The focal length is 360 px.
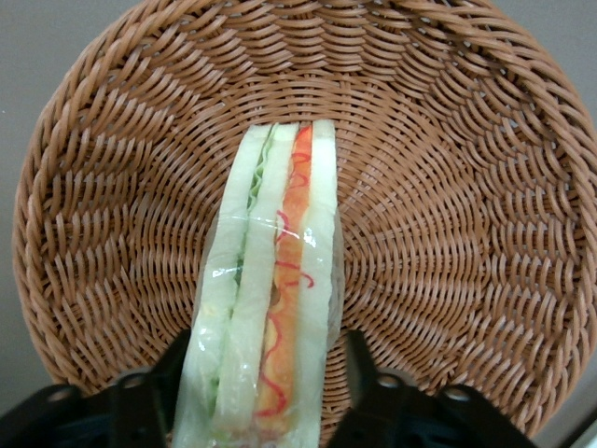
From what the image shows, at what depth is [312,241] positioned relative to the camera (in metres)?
0.14

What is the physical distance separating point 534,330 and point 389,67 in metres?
0.16

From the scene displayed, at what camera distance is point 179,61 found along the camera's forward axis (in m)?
0.18

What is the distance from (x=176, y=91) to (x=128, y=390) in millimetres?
146

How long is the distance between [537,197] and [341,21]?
0.423 feet

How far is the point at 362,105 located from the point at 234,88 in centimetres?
7.1

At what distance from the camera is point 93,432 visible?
0.10 meters

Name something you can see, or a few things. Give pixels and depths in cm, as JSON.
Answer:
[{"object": "reddish-brown wicker basket", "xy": [448, 186], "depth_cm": 20.6}, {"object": "wrapped sandwich", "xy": [274, 261], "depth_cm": 14.0}]

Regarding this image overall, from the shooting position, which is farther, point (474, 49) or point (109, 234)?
point (109, 234)

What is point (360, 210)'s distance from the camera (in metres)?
0.21

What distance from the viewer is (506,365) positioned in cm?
20.1

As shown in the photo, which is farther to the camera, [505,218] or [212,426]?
[505,218]

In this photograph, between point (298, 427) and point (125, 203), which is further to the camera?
point (125, 203)

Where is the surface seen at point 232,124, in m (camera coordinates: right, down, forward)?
(-0.039, -0.059, 0.204)

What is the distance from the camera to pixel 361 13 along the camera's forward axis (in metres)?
0.16

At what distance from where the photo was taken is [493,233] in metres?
0.21

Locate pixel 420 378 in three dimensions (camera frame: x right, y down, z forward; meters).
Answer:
(0.076, 0.096, 0.231)

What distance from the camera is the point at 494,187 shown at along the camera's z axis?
20.0cm
